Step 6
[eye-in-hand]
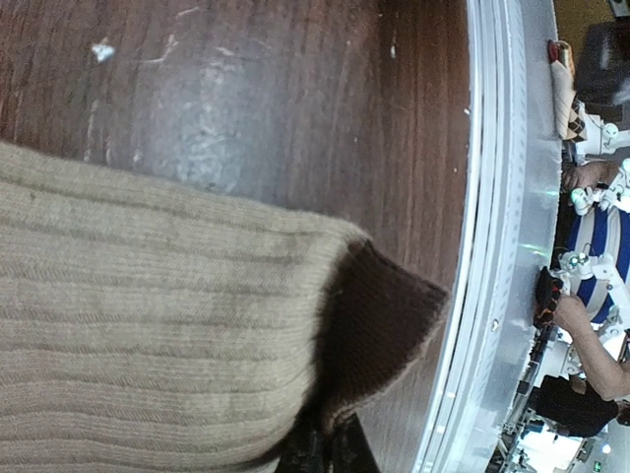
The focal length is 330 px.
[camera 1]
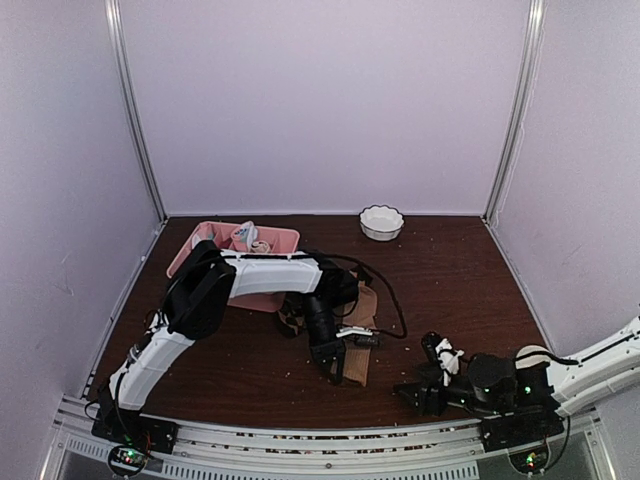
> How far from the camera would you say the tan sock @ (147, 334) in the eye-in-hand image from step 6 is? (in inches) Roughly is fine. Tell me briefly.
It's roughly 2 inches from the lens.
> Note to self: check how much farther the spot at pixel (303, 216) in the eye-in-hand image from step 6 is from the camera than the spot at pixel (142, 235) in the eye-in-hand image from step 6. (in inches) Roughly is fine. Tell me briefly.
About 1 inch.
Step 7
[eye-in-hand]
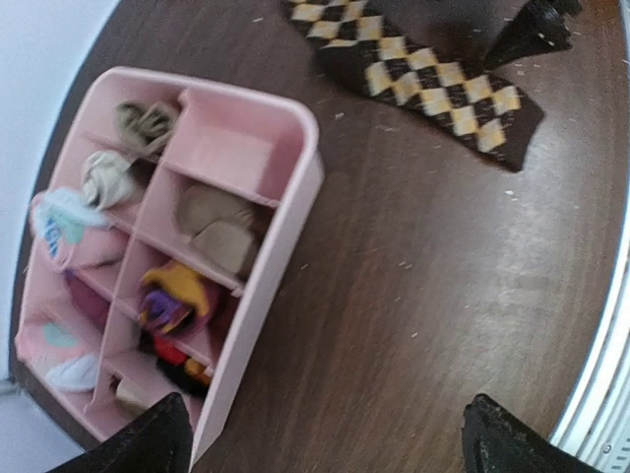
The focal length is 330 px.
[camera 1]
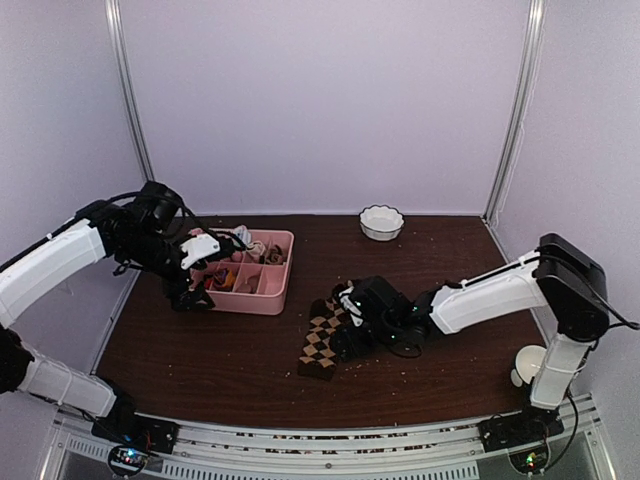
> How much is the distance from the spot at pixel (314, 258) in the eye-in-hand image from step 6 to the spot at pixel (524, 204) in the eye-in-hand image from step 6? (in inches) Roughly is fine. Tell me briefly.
Approximately 10 inches.
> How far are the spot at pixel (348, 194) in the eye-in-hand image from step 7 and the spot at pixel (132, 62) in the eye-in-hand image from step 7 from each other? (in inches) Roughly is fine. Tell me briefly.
About 13 inches.
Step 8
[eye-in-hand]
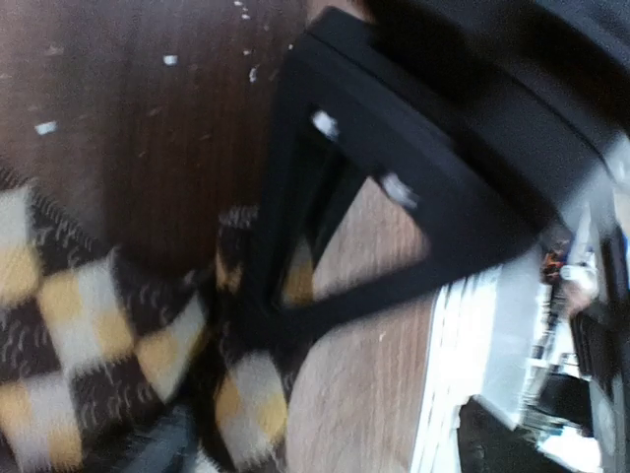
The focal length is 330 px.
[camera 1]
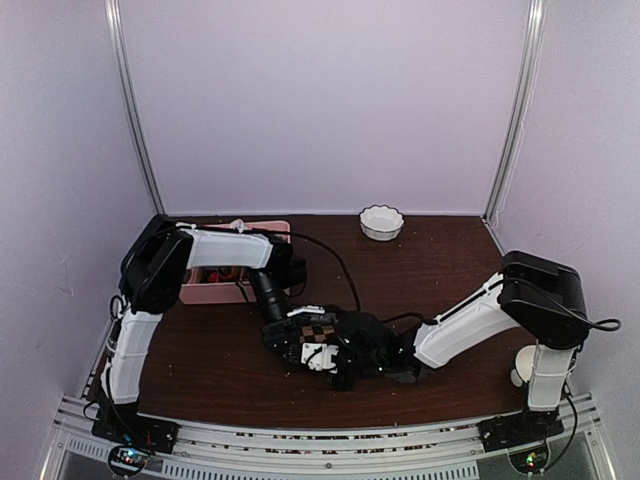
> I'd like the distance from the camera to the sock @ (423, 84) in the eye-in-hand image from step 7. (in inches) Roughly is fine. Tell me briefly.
That's 10 inches.
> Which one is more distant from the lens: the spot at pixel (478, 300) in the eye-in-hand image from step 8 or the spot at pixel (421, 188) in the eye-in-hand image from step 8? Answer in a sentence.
That would be the spot at pixel (478, 300) in the eye-in-hand image from step 8.
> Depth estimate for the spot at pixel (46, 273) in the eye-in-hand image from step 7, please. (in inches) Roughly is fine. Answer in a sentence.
The camera is 10 inches from the spot at pixel (46, 273) in the eye-in-hand image from step 7.
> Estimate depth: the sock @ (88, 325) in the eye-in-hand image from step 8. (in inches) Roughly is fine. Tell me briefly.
Maybe 3 inches.
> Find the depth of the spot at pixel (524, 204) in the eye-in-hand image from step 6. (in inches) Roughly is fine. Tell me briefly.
That's 10 inches.
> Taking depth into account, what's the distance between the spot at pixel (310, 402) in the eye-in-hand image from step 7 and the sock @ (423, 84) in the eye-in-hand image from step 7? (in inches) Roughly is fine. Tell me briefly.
~12 inches
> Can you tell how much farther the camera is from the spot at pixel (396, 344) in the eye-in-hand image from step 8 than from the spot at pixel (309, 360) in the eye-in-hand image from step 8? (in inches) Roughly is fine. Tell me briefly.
Approximately 2 inches.
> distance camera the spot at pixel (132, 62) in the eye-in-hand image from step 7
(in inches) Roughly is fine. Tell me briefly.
About 13 inches from the camera.
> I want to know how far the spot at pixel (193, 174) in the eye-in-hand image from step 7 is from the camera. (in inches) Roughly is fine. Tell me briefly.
Its depth is about 9 inches.
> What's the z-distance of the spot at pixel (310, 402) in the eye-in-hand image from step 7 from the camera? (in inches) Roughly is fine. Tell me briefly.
11 inches, roughly.
